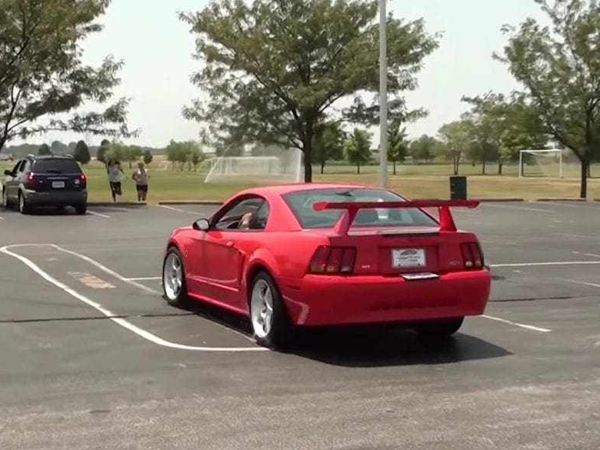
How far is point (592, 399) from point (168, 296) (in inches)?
203

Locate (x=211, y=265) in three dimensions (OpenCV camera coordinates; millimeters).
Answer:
(-826, 375, 9210)

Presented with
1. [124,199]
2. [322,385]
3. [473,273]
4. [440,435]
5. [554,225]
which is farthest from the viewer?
[124,199]

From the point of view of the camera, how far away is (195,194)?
40726 millimetres

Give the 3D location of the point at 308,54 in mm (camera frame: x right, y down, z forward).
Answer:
(280, -6004, 34696)

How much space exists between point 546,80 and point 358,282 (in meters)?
34.8

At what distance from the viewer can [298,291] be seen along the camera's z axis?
24.8 feet

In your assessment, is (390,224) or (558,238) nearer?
(390,224)

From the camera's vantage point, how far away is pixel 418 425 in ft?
18.7

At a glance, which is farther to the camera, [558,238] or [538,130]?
[538,130]

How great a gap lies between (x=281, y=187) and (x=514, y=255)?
8.36m

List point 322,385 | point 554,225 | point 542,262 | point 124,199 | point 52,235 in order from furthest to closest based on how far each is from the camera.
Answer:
point 124,199, point 554,225, point 52,235, point 542,262, point 322,385

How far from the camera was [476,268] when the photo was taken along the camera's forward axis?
803cm

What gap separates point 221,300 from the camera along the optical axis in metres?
9.06

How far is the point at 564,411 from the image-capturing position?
20.0 feet

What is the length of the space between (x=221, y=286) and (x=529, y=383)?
10.5ft

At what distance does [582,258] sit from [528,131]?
25957 mm

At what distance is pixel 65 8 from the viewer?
29940mm

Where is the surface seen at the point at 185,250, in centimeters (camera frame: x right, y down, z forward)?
(-116, 26, 989)

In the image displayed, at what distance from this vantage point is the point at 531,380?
6969mm

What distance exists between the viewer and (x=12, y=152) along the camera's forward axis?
42.7 metres

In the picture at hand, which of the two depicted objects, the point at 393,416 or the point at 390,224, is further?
the point at 390,224

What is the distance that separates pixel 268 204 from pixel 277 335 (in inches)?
51.3
